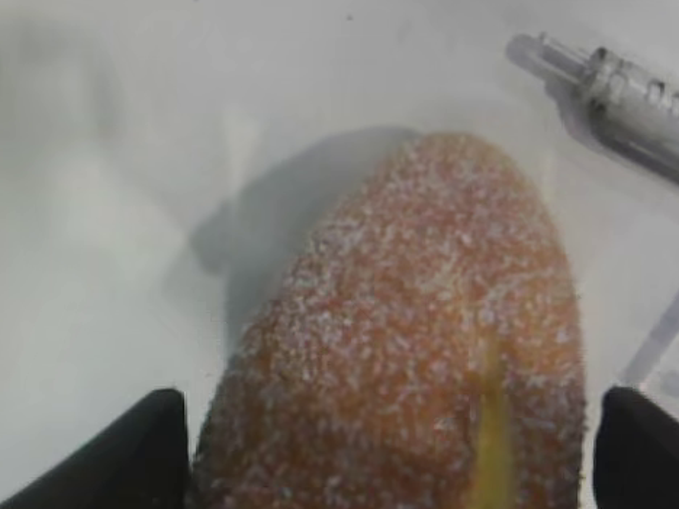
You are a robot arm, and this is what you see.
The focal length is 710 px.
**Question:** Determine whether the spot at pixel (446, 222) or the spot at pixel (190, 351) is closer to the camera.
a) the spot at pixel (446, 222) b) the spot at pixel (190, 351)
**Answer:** a) the spot at pixel (446, 222)

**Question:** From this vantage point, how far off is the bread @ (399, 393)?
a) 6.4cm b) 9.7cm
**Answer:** b) 9.7cm

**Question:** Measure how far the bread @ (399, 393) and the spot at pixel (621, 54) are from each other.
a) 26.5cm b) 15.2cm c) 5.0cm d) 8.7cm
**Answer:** d) 8.7cm

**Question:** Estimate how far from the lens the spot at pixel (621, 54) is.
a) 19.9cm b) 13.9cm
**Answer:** b) 13.9cm

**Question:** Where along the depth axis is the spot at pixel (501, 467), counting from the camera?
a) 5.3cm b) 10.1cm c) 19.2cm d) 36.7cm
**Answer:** b) 10.1cm

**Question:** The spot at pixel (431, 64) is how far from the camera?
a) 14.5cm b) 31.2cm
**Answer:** a) 14.5cm

